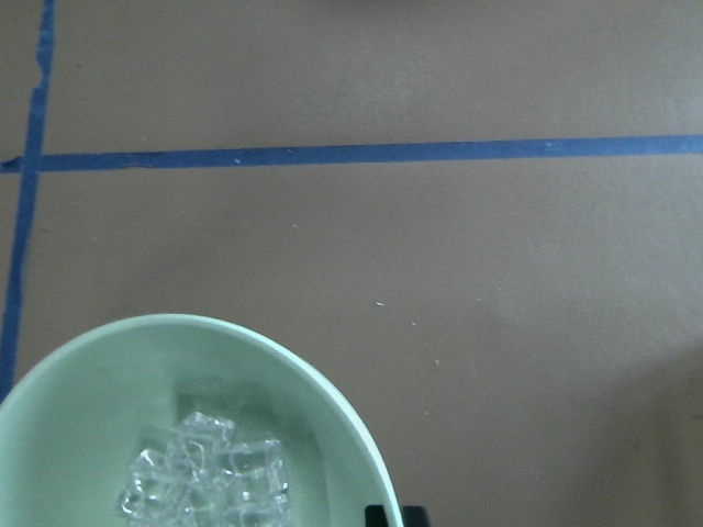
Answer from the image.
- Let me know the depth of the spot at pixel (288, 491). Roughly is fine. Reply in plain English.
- Its depth is about 20 cm.
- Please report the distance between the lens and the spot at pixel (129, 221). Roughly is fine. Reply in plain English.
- Close to 27 cm.
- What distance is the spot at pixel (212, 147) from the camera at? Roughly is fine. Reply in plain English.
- 27 cm from the camera.
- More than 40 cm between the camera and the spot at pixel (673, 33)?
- No.
